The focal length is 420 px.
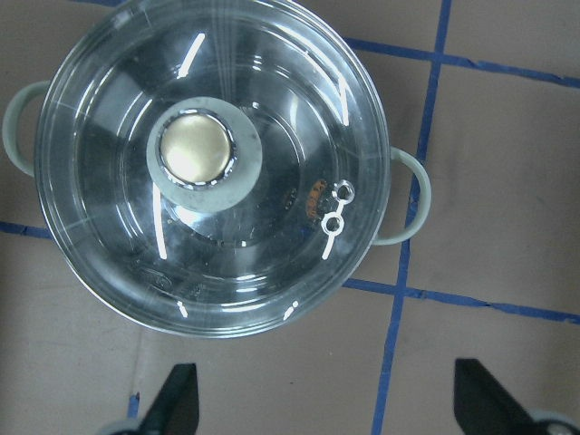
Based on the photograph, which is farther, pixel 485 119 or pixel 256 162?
pixel 485 119

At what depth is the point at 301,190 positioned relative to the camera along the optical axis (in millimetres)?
379

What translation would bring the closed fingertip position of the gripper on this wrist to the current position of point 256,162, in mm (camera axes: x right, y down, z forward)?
(-34, -92, 97)

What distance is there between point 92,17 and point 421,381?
1.611 feet

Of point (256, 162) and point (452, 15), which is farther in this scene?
point (452, 15)

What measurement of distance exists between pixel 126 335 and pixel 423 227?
317 millimetres

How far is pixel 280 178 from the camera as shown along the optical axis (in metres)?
0.381

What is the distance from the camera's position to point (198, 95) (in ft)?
1.230

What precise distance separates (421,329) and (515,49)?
0.299 meters

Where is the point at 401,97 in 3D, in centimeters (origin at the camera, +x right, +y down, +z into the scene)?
(10.7, -11.8, 42.1)

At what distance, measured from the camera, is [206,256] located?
1.223 ft

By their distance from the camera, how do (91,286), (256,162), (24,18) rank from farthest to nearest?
(24,18)
(91,286)
(256,162)

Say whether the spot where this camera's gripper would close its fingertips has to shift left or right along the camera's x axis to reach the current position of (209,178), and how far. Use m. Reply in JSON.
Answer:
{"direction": "left", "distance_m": 0.058}

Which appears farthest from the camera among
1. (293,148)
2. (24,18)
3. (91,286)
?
(24,18)

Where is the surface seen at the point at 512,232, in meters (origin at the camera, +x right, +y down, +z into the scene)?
(0.220, 0.018, 0.424)

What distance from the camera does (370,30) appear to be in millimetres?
419

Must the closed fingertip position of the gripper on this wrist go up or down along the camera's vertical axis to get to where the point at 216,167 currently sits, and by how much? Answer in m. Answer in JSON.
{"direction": "up", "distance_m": 0.086}

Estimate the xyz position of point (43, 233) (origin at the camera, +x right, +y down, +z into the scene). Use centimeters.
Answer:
(-25.0, 1.8, 41.5)

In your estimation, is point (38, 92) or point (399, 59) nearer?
point (38, 92)

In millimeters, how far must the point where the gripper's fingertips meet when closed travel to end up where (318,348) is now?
272

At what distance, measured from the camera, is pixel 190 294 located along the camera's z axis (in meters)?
0.318

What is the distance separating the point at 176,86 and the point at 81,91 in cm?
8.6

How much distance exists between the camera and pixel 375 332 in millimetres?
422

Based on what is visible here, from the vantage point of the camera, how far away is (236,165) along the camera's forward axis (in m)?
0.244

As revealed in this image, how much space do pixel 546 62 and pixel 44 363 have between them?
0.590 metres

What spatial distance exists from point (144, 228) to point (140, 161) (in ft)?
0.193

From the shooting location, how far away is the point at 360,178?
303 mm
